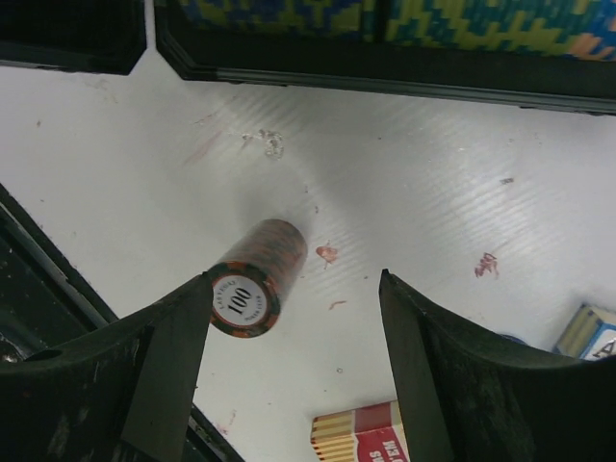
In the real scene, the spot at pixel [449, 32] and the spot at pixel [581, 303] are separated by 0.178 m, point to point.
Relative to the camera, the spot at pixel [581, 303] sits at a depth of 0.216 m.
The distance between the lens and the spot at pixel [153, 203] is 0.237 m.
Measured in 3D, the distance from the spot at pixel [3, 173] to the spot at pixel [330, 186] is 0.218 m.
The z-distance from the camera to the spot at pixel [449, 32] is 0.129 m.
The spot at pixel [385, 230] lies at roughly 0.220 m from the camera.
Looking through the camera, the spot at pixel [64, 69] is about 0.135 m away.
